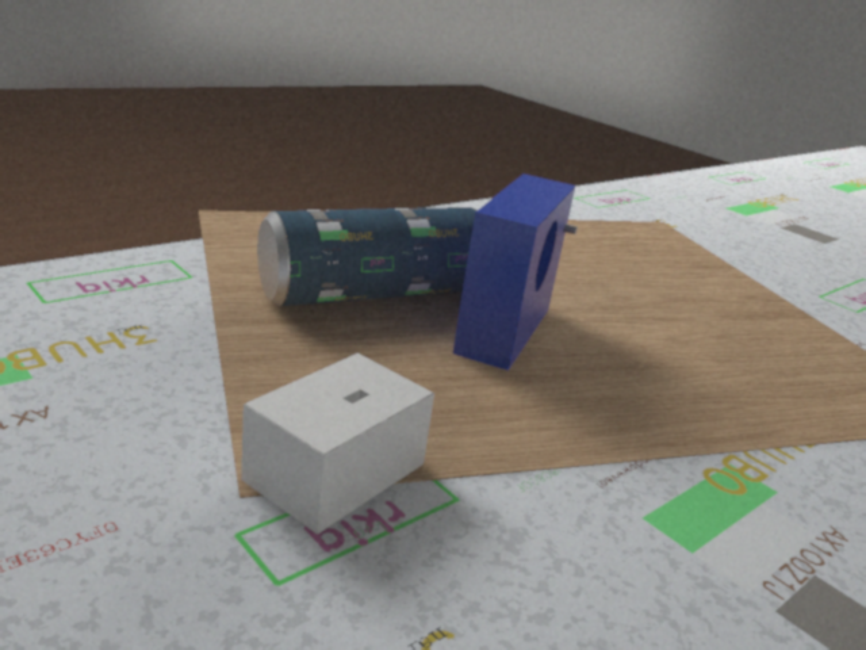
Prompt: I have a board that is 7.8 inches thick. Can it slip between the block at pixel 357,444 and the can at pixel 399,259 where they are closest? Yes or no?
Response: no

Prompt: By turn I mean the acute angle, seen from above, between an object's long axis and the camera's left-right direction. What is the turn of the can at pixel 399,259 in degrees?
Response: 26

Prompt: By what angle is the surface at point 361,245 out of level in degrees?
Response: 56

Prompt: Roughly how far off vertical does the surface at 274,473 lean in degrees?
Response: 0

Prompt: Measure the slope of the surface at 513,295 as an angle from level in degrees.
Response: 90

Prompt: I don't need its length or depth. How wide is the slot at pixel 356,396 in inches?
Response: 0.2

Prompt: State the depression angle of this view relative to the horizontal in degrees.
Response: 26

